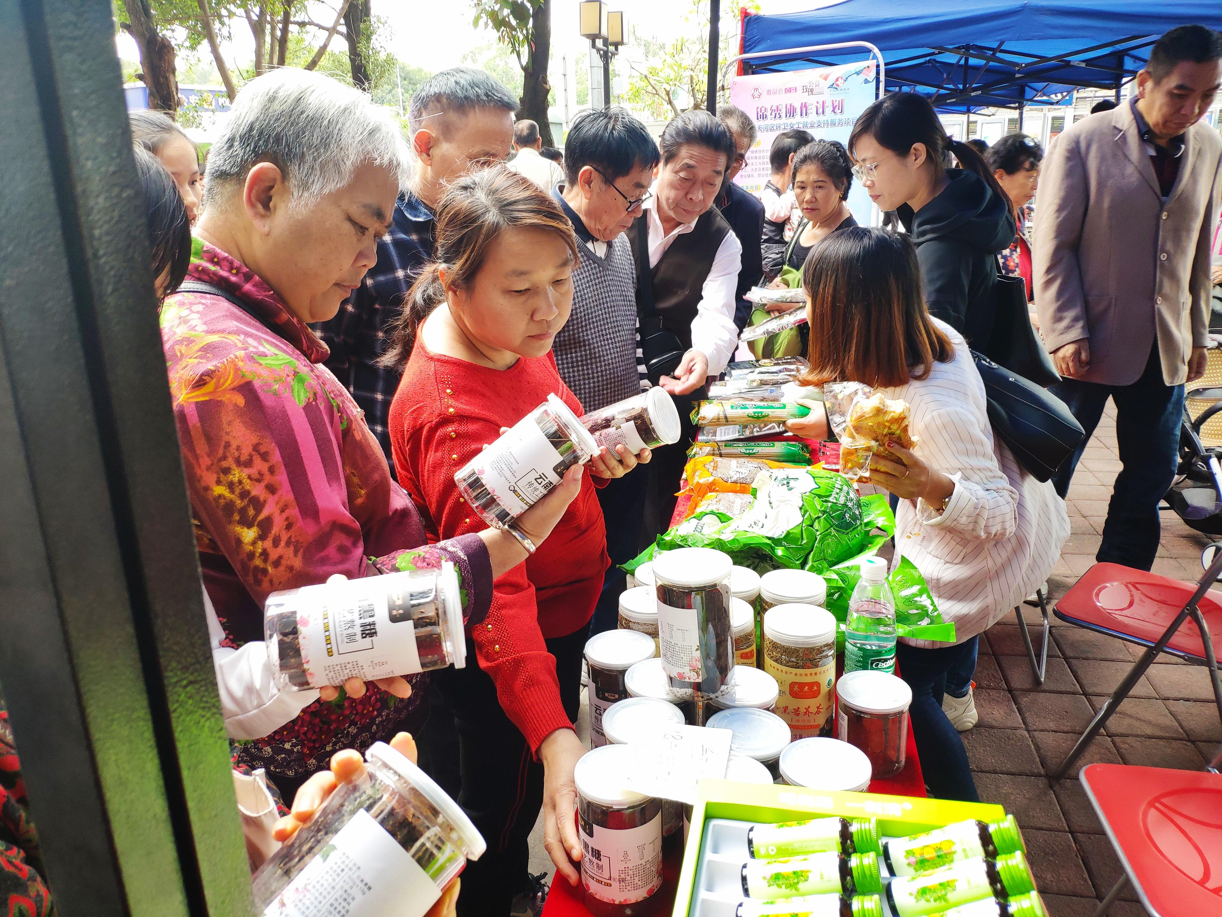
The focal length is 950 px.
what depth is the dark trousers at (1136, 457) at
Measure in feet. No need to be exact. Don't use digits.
Eight feet
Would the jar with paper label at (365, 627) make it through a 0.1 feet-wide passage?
No
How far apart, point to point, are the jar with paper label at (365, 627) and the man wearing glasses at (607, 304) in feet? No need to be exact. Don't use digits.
Four feet
